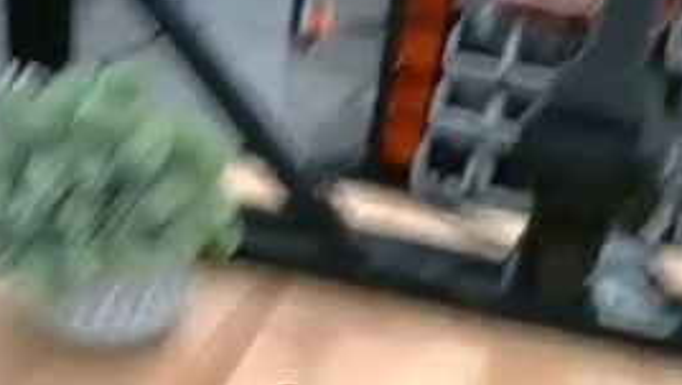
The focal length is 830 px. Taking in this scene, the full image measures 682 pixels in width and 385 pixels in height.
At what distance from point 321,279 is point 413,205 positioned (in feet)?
0.539

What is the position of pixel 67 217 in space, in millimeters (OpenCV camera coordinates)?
(-128, 13, 393)

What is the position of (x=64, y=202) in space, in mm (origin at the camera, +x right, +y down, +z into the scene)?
(-129, 6, 395)

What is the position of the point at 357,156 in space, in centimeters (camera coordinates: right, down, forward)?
(5.6, -10.8, 265.1)

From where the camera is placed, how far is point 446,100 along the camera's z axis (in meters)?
2.157

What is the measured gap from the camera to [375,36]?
2.562 metres

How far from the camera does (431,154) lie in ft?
7.260

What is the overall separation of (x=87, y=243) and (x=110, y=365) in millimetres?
82

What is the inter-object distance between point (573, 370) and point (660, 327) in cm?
7.2

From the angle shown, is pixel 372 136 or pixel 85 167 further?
pixel 372 136

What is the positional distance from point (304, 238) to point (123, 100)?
18.1 centimetres

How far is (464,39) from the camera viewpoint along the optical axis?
209.2cm

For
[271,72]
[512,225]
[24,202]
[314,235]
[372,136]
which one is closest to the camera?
[24,202]

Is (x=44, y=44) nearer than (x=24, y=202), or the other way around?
(x=24, y=202)

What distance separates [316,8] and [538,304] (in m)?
3.965

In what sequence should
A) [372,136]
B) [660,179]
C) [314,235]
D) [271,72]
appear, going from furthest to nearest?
1. [271,72]
2. [372,136]
3. [314,235]
4. [660,179]

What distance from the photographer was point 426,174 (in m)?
2.238

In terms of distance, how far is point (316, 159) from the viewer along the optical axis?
279.0 cm

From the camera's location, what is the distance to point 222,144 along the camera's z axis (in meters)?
0.465

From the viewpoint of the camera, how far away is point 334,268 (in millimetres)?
546

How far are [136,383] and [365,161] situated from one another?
2.224 metres

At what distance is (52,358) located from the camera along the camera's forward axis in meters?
0.441

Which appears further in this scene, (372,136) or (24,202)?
(372,136)
